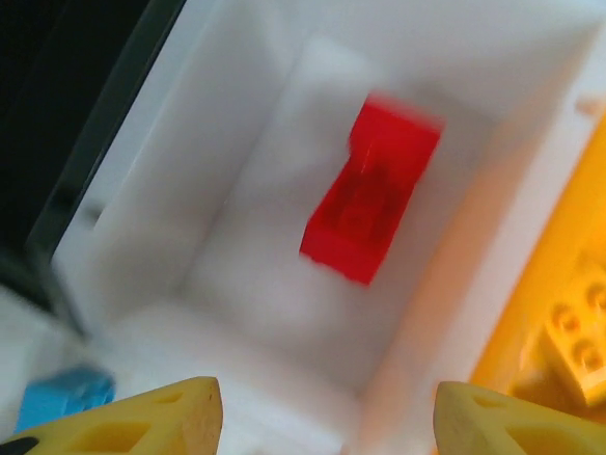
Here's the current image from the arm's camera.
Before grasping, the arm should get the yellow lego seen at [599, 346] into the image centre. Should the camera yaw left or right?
right

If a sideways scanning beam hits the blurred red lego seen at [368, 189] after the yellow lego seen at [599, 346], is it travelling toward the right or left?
left

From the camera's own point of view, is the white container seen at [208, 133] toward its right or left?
left

